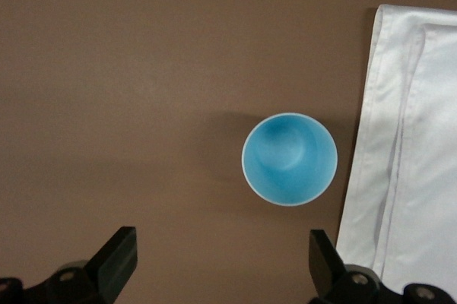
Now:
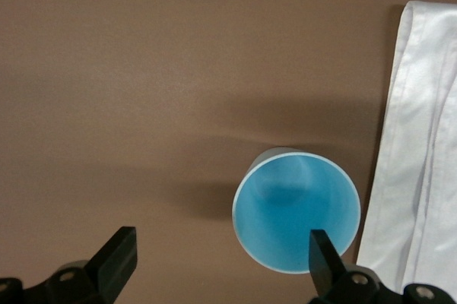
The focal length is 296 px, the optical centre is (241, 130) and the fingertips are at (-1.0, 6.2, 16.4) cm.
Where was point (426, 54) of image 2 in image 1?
[395, 46]
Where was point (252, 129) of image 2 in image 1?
[255, 106]
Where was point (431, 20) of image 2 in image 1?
[397, 19]
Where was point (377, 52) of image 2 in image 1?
[356, 45]
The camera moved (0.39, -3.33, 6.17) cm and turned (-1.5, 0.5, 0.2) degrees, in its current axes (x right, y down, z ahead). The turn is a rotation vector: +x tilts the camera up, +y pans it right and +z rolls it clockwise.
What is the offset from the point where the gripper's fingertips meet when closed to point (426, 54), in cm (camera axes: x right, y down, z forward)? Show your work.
In image 1: (395, 46)
Lens distortion: small
Without the rotation = (395, 46) rotated by (1.5, -0.5, -0.2) degrees = (393, 37)
Shift in x = 393 − 426 = -33 px
Pixels from centre = 393 − 241 = 152 px
Depth = (focal length × move right − pixels from centre × move ahead) ÷ shift = (296 × 0.39 − 152 × 6.17) ÷ (-33) = (115.44 − 937.84) ÷ (-33) = -822.4 ÷ (-33) = 24.9 cm
Right of the camera ≈ 15.8 cm
Down from the camera ≈ -6.5 cm
From the fingertips = (right, down, depth) − fingertips = (15.8, -6.5, 24.9) − (-1.0, 6.2, 16.4) = (16.8, -12.7, 8.5) cm
If I closed now, would that point be between the fingertips? no
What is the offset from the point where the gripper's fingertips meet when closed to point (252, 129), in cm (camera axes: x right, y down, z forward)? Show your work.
In image 1: (255, 106)
Lens distortion: small
Without the rotation = (255, 106) rotated by (1.5, -0.5, -0.2) degrees = (252, 98)
Shift in y = 98 − 129 = -31 px
Pixels from centre = 98 − 130 = -32 px
Depth = (focal length × move down − pixels from centre × move ahead) ÷ shift = (296 × (-3.33) − (-32) × 6.17) ÷ (-31) = (-985.68 − (-197.44)) ÷ (-31) = -788.24 ÷ (-31) = 25.4 cm
Right of the camera = (x − centre x) × depth ÷ focal length = (252 − 241) × 25.4 ÷ 296 = 0.9 cm
Down from the camera = (y − centre y) × depth ÷ focal length = (129 − 130) × 25.4 ÷ 296 = -0.1 cm
From the fingertips = (right, down, depth) − fingertips = (0.9, -0.1, 25.4) − (-1.0, 6.2, 16.4) = (1.9, -6.3, 9.0) cm
If I closed now, would that point be between the fingertips? no
